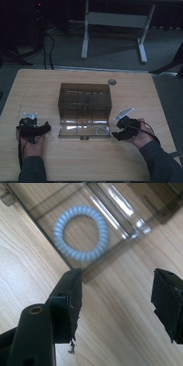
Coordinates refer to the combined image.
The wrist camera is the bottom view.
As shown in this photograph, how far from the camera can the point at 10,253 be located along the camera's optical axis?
0.531 feet

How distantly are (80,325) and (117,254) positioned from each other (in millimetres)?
77

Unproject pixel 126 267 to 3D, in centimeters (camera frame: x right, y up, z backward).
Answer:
(3.5, 0.7, -16.2)

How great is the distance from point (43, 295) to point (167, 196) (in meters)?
0.164

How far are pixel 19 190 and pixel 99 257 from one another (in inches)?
4.16

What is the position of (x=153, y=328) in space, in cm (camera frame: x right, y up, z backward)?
(6.0, -5.2, -15.5)

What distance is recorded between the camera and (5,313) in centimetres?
15.4

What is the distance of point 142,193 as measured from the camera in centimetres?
17.3

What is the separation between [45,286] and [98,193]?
10.8cm

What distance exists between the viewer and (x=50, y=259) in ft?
0.531

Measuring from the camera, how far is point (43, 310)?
0.233 ft

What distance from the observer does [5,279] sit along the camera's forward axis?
15.8cm

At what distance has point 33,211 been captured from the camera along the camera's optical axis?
167 millimetres

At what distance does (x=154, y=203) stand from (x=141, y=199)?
0.048 ft

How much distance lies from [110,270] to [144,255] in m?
0.038

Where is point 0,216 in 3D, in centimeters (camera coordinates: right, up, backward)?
(-8.9, 5.6, -16.6)

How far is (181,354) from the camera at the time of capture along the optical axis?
0.501 feet

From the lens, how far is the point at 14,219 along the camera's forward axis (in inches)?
6.55
